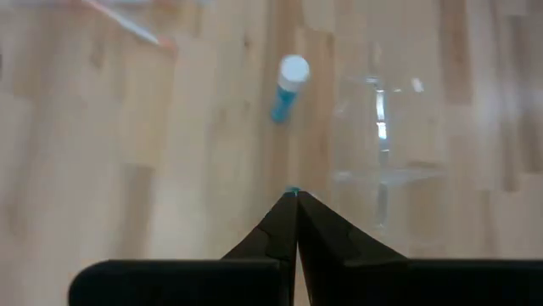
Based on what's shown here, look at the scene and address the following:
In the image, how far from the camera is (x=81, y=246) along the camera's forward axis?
0.821ft

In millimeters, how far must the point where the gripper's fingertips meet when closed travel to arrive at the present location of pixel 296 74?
129

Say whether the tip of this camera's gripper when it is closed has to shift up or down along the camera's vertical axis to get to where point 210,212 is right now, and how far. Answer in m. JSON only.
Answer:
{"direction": "down", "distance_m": 0.036}

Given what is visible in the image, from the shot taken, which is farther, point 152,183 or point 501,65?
point 501,65

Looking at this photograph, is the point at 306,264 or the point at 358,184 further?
the point at 358,184

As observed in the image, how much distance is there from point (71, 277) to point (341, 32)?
376mm

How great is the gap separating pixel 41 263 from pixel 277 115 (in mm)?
256

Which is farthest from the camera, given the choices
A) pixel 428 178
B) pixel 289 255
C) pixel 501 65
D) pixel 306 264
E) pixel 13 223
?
pixel 501 65

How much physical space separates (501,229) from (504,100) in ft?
0.52

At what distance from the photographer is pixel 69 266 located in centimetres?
24.6

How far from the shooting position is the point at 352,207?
0.946ft

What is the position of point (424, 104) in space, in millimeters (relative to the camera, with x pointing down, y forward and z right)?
(-60, 323, 179)

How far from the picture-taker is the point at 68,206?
0.836 ft

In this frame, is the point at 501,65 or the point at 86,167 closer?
the point at 86,167

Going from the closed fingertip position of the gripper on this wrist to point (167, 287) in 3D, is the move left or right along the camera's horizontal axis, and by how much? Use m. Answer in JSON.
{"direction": "left", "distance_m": 0.024}

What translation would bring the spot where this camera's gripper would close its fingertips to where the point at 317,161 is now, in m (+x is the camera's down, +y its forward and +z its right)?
(-0.012, 0.184, 0.037)

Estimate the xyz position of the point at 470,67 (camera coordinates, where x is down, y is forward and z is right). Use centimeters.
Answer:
(-11.0, 34.1, 24.7)

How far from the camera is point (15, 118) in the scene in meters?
0.26

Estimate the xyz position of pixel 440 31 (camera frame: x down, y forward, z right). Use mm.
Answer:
(-157, 345, 213)

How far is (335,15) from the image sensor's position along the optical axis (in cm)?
33.1

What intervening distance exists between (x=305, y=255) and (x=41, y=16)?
36.8cm

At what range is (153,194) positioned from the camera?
26.6 cm

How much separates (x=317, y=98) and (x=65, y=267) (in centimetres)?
29.5

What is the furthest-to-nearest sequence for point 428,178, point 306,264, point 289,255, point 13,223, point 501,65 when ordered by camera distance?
point 501,65, point 428,178, point 13,223, point 306,264, point 289,255

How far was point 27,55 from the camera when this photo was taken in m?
0.28

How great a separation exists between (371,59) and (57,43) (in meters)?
0.34

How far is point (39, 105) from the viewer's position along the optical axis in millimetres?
269
